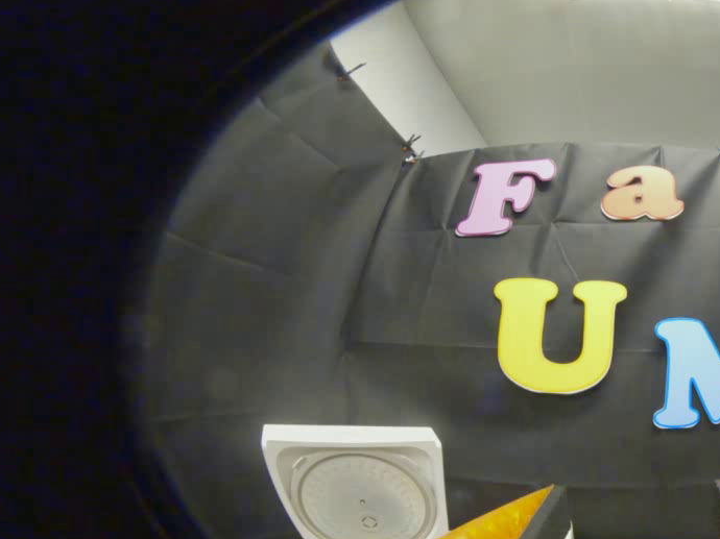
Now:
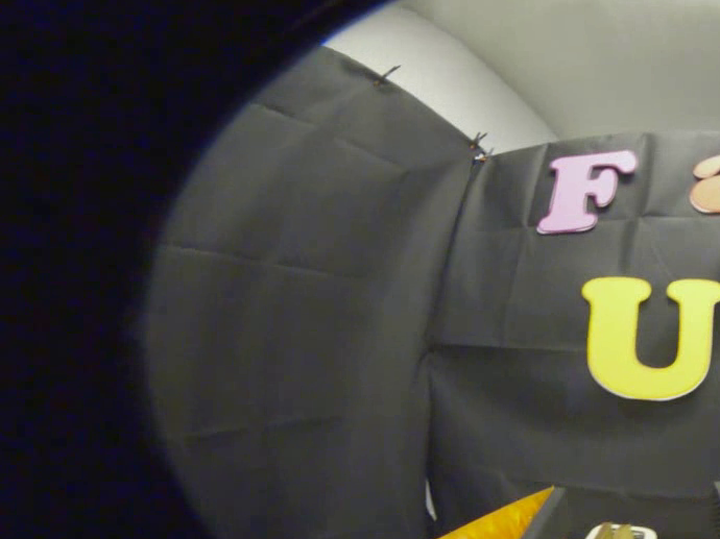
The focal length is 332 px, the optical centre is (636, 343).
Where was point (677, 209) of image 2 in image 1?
[588, 215]
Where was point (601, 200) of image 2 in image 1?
[518, 206]
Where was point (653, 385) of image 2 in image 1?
[559, 379]
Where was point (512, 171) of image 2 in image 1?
[438, 174]
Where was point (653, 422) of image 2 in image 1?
[559, 415]
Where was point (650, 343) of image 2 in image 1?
[556, 340]
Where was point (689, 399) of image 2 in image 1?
[593, 393]
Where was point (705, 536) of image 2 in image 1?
[621, 525]
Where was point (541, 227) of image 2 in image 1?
[459, 230]
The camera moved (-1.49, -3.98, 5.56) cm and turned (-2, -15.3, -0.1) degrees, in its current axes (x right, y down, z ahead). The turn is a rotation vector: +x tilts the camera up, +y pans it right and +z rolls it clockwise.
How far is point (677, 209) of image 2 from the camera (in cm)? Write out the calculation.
Same point in image 1: (588, 215)
Lens distortion: too large to triangulate
Depth: about 86.6 cm
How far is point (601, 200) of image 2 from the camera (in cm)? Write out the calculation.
Same point in image 1: (518, 206)
Lens distortion: too large to triangulate
Depth: about 90.7 cm
